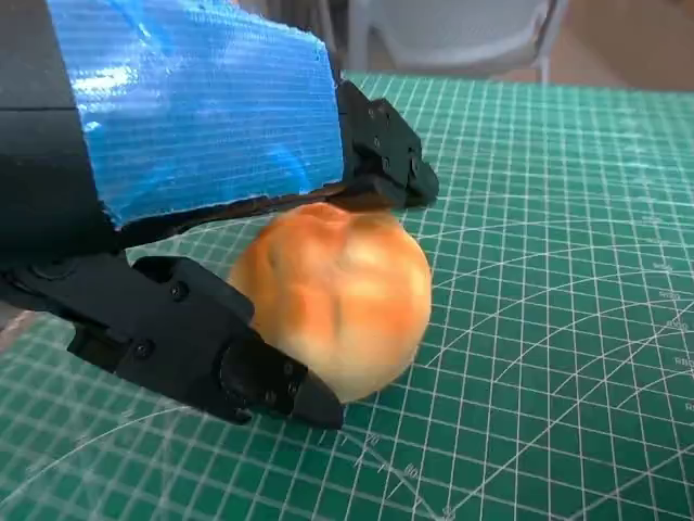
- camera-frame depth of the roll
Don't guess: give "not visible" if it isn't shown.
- 0.128m.
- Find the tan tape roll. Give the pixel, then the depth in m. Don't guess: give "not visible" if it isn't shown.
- not visible
